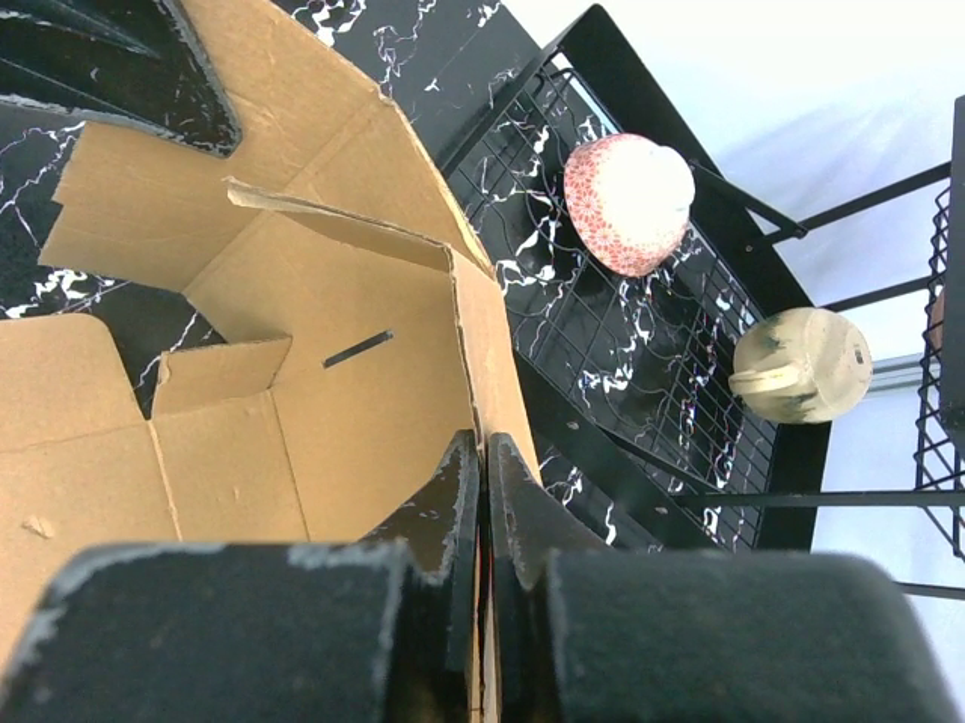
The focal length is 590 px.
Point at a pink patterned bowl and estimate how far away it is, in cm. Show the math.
Location: (628, 187)
Edge pixels: (610, 267), (639, 136)
Apparent size = sqrt((639 - 610)**2 + (267 - 136)**2) = 134 px
True size ~ 9.9 cm
Depth = focal length * true size / apparent size = 590 * 9.9 / 134 = 43.6 cm
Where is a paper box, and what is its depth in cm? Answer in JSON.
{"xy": [296, 430], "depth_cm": 27.7}
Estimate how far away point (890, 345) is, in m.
0.651
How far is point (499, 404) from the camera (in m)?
0.152
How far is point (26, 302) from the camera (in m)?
0.257
